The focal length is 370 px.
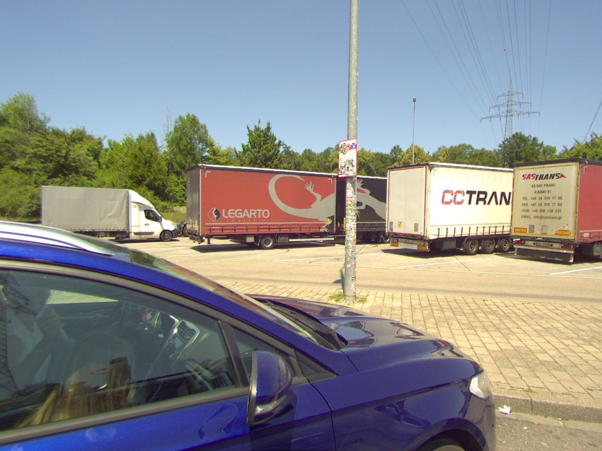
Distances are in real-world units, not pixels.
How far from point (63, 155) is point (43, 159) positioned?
1703mm

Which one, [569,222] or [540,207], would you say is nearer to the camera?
[569,222]

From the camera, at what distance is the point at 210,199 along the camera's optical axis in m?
17.5

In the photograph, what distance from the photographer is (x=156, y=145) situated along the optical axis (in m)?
45.1

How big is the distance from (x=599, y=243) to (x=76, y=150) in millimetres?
44296

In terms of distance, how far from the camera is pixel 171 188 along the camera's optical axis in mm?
40745

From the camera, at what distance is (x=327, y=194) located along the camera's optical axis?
21.0 metres

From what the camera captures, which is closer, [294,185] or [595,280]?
[595,280]

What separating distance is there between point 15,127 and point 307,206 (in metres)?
39.0

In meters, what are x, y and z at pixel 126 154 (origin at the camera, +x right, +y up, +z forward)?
(-20.05, 7.81, 42.72)

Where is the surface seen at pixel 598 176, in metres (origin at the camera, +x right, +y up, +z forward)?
(12.11, 1.92, 15.07)

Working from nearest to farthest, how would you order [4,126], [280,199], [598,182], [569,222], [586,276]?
[586,276]
[569,222]
[598,182]
[280,199]
[4,126]

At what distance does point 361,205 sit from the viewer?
2214 cm

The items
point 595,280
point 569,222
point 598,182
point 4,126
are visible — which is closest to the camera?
point 595,280

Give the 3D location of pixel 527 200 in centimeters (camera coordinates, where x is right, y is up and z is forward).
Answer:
(964, 102, 1573)

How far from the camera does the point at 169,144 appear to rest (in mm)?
45834

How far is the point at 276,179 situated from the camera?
1930 cm

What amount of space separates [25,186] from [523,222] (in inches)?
1302

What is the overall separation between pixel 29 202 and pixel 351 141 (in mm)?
30879

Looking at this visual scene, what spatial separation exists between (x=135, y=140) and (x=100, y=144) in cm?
459

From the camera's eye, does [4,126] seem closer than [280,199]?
No

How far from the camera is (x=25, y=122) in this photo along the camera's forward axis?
4122 cm

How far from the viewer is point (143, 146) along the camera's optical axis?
1486 inches
